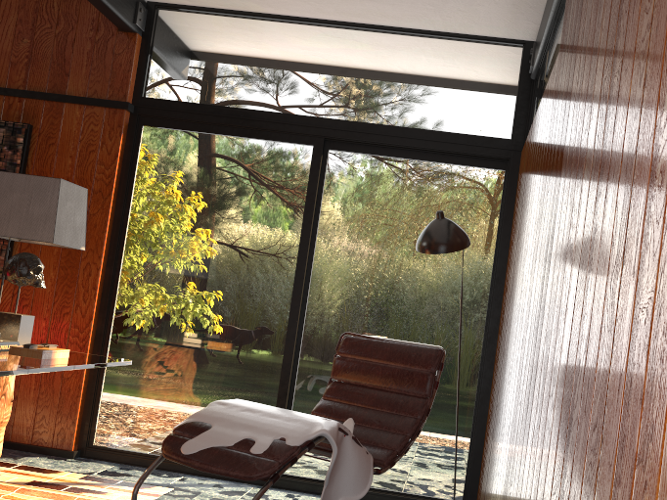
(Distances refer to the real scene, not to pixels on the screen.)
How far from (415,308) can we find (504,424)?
59.2 inches

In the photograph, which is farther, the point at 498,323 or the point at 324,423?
the point at 498,323

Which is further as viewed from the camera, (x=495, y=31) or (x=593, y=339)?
(x=495, y=31)

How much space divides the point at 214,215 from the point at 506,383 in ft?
6.84

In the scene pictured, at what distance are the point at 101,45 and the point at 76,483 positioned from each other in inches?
94.2

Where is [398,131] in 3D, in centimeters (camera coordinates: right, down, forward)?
(36, -65, 474)

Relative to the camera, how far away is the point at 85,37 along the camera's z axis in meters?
4.97

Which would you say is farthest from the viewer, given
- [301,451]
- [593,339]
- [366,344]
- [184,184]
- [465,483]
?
[184,184]

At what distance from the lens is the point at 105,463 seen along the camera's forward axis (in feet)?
15.5

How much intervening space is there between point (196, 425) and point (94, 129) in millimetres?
2173

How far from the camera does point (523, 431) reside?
243 cm

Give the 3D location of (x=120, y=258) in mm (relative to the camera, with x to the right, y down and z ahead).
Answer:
(-1182, 50, 4898)

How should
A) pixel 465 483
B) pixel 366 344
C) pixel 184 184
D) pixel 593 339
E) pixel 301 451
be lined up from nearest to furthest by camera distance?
pixel 593 339 < pixel 301 451 < pixel 366 344 < pixel 465 483 < pixel 184 184

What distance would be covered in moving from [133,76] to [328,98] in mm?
1103

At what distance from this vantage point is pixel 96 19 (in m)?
4.98

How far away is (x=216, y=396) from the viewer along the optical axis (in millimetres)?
4754

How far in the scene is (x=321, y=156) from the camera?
480 cm

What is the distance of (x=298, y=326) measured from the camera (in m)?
4.77

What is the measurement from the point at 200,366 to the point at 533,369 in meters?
2.73

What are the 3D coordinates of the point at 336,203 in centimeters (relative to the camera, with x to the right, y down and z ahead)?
(2, -26, 481)

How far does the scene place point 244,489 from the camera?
4.50m

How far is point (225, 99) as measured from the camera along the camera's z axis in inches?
193

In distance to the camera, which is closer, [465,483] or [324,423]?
[324,423]
